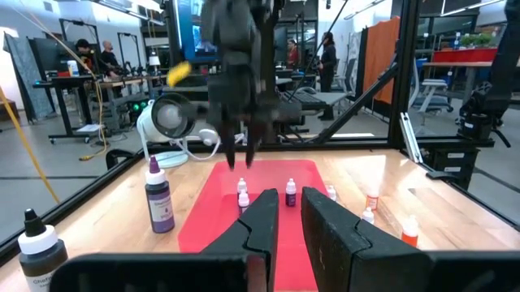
In a left-right mirrored copy of this photo, which side shows the dark bottle located at (36, 246), right or left?
right

If the picture were mirrored horizontally, on which side of the purple bottle located at (158, 197) would the dark bottle located at (36, 246) show up, right or left?
right

The purple bottle located at (158, 197) would end up on which side, left or right, if the picture were turned through 180°?
right

In 'the dark bottle located at (36, 246) is ___ the camera than the purple bottle located at (158, 197)', which phrase, closer to or farther from, would make the sentence wrong?
farther from

If the camera may only move in a straight line, which of the dark bottle located at (36, 246) or the purple bottle located at (158, 197) is the shorter trip to bump?
the dark bottle

